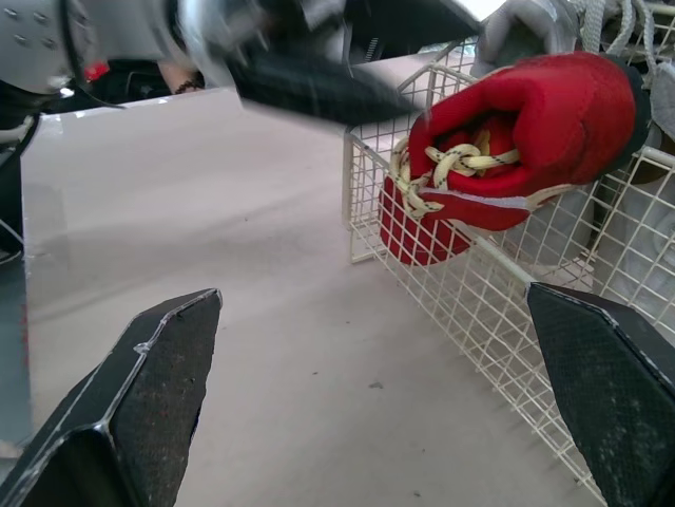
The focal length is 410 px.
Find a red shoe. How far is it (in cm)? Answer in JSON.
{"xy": [546, 124], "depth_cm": 13.9}
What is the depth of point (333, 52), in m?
0.185
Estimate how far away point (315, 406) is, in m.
0.237
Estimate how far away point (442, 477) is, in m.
0.207
